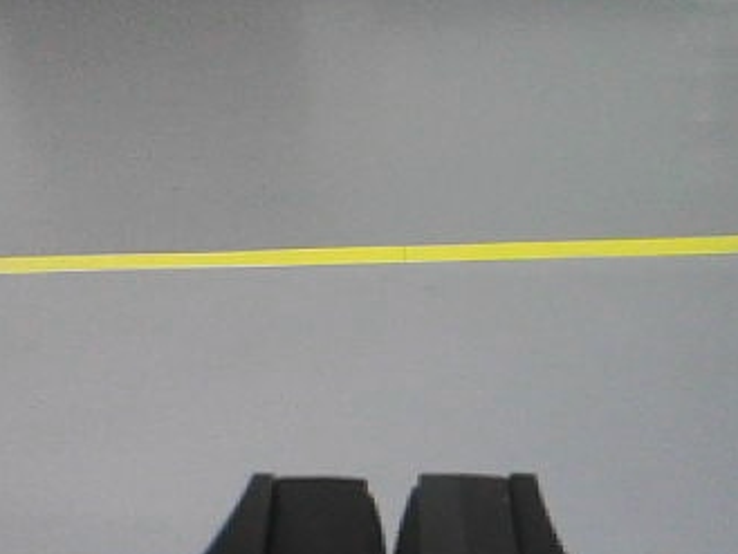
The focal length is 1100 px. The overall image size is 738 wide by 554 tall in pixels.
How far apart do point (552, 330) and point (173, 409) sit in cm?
56.4

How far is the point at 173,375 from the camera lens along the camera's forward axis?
1618 mm

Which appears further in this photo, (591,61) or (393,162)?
(591,61)

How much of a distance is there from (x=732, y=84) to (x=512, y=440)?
1255 mm

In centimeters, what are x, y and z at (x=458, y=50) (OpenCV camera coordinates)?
(21.3, -54.0, 262.8)

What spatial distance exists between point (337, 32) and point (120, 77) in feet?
1.806

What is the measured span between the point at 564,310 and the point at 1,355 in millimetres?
856

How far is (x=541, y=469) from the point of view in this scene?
54.30 inches

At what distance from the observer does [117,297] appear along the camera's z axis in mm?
1808

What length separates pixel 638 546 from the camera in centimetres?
128.2

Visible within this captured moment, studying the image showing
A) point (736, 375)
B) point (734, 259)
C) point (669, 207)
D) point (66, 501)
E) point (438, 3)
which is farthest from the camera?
point (438, 3)

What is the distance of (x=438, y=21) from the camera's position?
110.33 inches

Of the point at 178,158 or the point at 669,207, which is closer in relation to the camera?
the point at 669,207

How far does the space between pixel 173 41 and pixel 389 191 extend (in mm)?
1010

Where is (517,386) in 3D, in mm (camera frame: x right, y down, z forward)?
(207, 154, 1543)

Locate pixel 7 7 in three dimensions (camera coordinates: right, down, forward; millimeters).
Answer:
(-1001, -748, 3109)

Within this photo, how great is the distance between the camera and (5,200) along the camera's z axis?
6.973ft

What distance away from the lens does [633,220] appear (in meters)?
1.905

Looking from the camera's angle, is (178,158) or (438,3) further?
(438,3)

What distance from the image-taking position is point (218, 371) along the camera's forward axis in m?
1.621

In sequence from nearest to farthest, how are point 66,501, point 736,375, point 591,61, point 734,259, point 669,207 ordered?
point 66,501 → point 736,375 → point 734,259 → point 669,207 → point 591,61

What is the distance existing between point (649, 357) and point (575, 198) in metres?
0.486

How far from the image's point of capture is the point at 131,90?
2552mm
